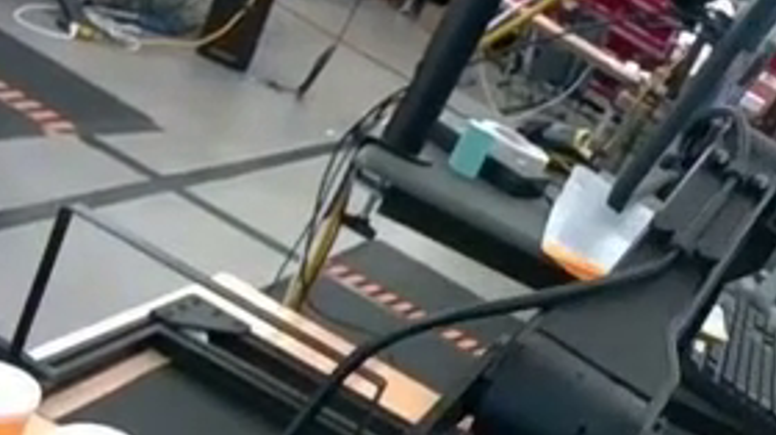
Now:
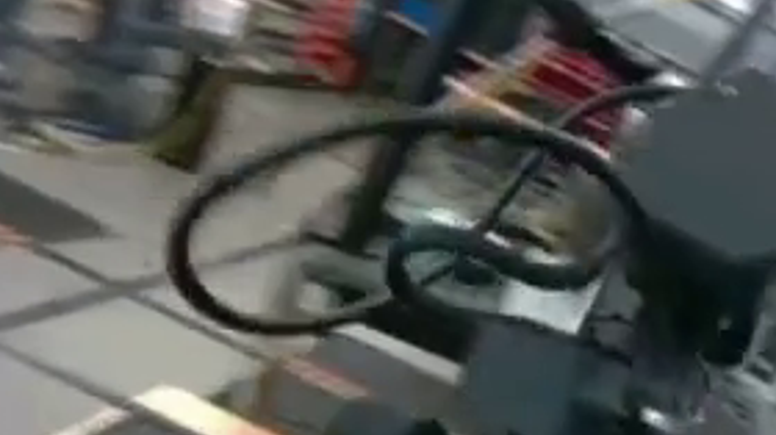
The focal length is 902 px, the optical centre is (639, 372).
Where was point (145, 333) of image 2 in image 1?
[189, 228]
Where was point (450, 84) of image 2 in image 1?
[506, 2]
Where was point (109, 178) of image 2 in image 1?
[153, 71]
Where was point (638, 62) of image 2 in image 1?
out of view
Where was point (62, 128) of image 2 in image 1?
[108, 18]
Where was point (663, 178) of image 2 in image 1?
moved
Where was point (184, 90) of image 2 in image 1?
out of view
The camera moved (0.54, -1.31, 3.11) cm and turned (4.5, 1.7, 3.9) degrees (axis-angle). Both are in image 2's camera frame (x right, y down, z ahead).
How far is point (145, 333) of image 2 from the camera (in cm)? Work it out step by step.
Same point in image 1: (189, 228)
Lens distortion: small
With the camera's turn undone = (189, 228) rotated by (-4.5, -1.7, -3.9) degrees = (152, 330)
Disparity in x = 152 - 145 = 7 px, too small to triangulate
Estimated depth ≈ 263.8 cm
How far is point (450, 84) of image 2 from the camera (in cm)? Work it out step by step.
Same point in image 1: (506, 2)
Lens distortion: small
With the camera's turn undone = (506, 2) rotated by (-4.5, -1.7, -3.9) degrees = (461, 91)
Disparity in x = 461 - 450 = 11 px
Pixels from centre = 461 - 639 = -178 px
Depth = (focal length * move right - pixels from centre * move ahead) / disparity = (902 * 0.54 - (-178) * 3.11) / 11 = (487.08 - (-553.58)) / 11 = 1040.66 / 11 = 94.6 cm
